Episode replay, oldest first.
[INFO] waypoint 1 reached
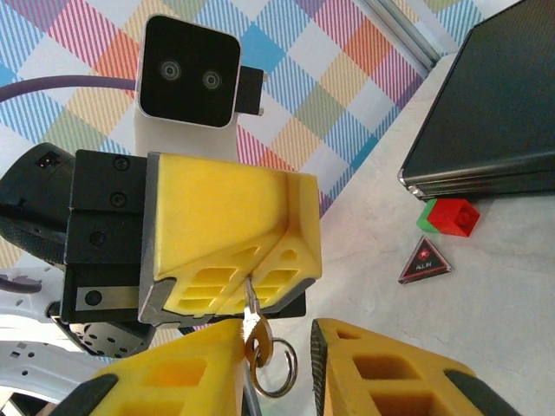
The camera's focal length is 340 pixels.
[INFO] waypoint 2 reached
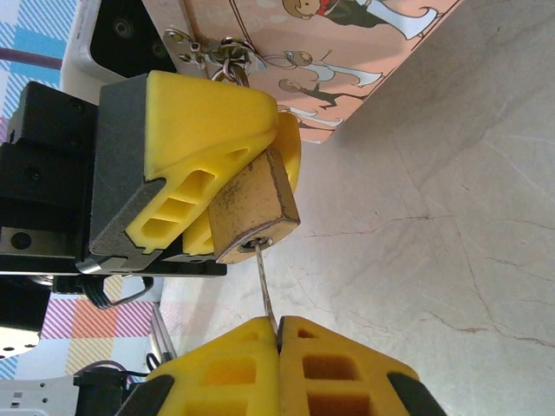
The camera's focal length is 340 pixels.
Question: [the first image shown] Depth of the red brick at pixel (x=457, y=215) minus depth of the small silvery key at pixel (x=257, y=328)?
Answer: around 294 mm

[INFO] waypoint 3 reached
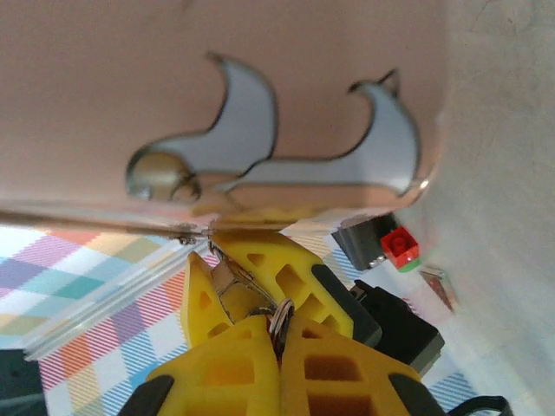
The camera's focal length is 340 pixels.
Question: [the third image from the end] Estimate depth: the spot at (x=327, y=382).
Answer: around 68 mm

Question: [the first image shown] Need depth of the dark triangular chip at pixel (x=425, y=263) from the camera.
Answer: around 404 mm

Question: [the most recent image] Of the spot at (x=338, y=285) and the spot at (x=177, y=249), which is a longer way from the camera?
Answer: the spot at (x=177, y=249)

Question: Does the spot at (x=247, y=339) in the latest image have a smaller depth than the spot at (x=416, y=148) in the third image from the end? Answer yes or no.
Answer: yes

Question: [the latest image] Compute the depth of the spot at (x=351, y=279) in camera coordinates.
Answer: around 812 mm

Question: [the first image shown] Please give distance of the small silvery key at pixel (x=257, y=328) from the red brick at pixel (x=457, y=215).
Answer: around 362 mm

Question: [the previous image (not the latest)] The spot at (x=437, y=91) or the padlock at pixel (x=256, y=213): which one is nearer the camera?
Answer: the padlock at pixel (x=256, y=213)

